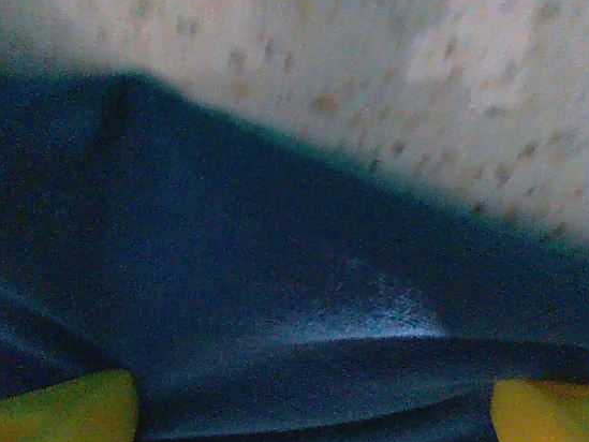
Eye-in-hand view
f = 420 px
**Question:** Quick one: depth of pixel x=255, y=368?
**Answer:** ~0.085 m

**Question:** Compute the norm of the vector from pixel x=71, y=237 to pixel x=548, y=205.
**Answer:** ~0.082 m

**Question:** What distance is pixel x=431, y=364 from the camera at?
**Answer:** ~0.080 m

